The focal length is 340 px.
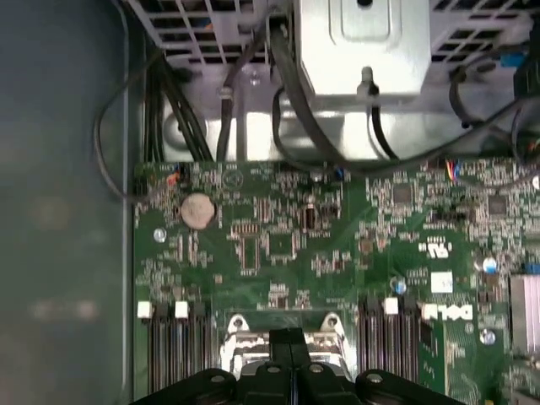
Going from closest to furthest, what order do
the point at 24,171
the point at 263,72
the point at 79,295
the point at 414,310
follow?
the point at 24,171
the point at 79,295
the point at 414,310
the point at 263,72

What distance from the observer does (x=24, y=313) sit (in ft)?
0.380

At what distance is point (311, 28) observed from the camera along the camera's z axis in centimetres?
12.3

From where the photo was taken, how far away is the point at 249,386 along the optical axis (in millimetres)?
98

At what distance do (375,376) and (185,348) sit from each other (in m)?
0.126

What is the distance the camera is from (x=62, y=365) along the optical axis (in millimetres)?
136

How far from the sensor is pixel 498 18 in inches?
6.51

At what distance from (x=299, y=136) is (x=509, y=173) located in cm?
13.1

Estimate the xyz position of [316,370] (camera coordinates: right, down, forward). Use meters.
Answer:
(0.016, 0.053, 0.108)

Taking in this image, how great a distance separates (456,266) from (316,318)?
0.090m

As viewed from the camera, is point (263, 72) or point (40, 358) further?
point (263, 72)

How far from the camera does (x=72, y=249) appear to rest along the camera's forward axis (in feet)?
0.475

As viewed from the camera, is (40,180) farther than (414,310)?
No

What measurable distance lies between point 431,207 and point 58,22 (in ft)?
0.692

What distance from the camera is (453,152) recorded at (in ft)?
0.696

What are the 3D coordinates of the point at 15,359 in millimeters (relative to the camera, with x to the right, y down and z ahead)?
(-85, 52, 111)

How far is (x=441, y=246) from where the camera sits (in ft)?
0.656

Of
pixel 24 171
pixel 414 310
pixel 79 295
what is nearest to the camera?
pixel 24 171

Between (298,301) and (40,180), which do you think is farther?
(298,301)

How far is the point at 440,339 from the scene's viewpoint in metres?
0.169

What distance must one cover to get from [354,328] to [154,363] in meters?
0.119

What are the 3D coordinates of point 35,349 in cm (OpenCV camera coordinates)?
(-8.5, 5.2, 12.1)

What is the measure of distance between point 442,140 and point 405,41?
11.5 cm
